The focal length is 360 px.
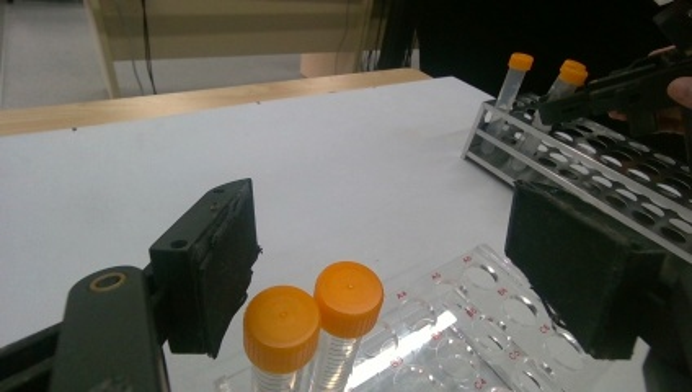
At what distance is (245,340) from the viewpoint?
0.093 metres

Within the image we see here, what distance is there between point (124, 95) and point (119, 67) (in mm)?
109

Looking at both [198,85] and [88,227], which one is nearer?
[88,227]

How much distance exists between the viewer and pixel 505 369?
15.1 centimetres

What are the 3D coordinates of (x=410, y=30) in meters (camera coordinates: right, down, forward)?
(0.281, -0.722, 1.538)

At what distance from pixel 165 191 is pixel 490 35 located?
1292 millimetres

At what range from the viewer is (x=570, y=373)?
15.6 cm

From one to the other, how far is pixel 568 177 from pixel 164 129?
42.0 centimetres

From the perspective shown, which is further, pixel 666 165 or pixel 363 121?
pixel 363 121

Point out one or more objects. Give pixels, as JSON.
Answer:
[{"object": "clear plastic rack", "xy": [492, 327]}]

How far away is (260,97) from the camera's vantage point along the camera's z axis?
521 millimetres

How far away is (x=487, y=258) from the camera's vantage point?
0.196 meters

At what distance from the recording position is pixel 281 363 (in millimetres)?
90

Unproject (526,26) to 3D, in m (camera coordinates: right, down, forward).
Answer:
(0.581, -0.544, 1.132)

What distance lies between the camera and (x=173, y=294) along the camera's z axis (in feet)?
0.217

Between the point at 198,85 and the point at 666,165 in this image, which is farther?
the point at 198,85

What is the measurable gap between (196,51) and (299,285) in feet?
4.961

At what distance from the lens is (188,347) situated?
70 mm
